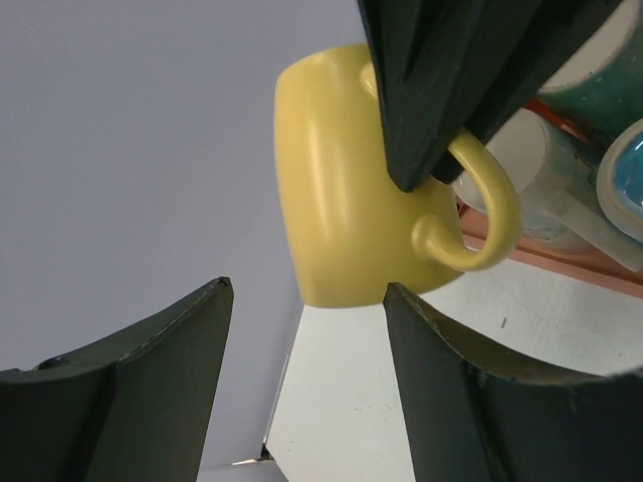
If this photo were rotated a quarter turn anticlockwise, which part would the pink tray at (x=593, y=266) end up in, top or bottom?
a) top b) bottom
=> a)
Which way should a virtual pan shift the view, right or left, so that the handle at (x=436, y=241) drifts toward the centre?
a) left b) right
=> b)
